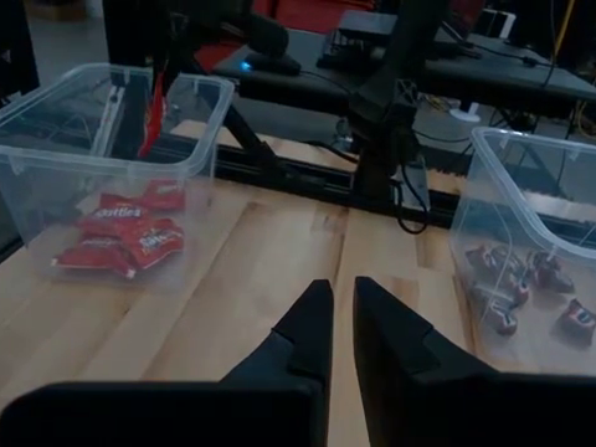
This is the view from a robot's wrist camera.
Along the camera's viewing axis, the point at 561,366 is 39 cm out.
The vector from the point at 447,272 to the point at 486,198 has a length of 11 cm.
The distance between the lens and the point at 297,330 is 7 cm.
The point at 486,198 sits 43 cm from the camera.
